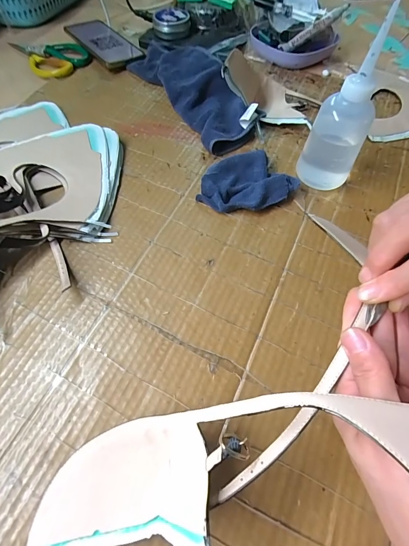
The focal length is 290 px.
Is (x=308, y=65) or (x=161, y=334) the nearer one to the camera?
(x=161, y=334)

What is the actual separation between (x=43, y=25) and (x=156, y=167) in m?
0.512

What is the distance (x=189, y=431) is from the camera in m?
0.205

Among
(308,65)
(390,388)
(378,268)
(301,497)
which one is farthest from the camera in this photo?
(308,65)

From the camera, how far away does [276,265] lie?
31.7 cm

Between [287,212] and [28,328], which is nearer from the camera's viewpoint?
[28,328]

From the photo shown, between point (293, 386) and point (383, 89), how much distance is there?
0.499 meters

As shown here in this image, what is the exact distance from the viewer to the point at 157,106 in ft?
1.500

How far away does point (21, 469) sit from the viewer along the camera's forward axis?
225mm

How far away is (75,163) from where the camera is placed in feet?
1.202

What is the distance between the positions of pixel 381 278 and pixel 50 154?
391mm

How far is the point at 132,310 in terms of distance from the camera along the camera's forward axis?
0.289 m

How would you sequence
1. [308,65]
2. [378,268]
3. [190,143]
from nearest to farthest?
[378,268] → [190,143] → [308,65]

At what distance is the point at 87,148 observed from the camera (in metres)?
0.377

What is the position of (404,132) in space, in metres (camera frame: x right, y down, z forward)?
(0.288, -0.203, 0.415)

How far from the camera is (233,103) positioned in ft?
1.410

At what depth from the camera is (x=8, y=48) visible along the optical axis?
0.556 meters

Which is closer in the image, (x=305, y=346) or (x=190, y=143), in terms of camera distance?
(x=305, y=346)

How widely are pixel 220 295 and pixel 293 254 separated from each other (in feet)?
0.322

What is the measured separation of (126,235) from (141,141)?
0.166 m

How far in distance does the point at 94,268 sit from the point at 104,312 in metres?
0.056

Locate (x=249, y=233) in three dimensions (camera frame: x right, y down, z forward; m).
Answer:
(0.052, -0.047, 0.339)

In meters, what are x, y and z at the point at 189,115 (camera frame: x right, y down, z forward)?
(-0.022, -0.232, 0.427)
